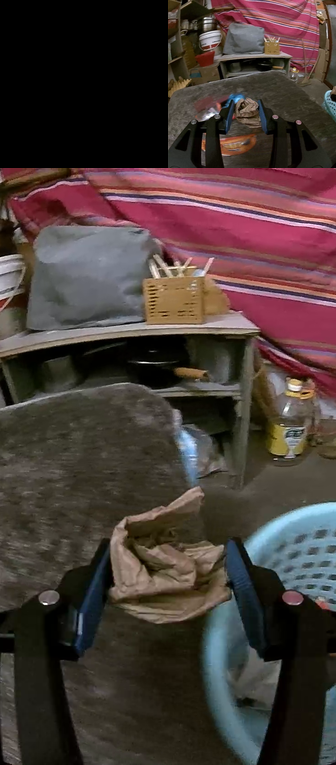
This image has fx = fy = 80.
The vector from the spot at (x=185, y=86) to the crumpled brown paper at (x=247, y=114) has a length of twenty-nine inches.
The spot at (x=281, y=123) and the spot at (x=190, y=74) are thirty-five inches apart.
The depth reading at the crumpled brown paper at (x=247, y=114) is five inches.
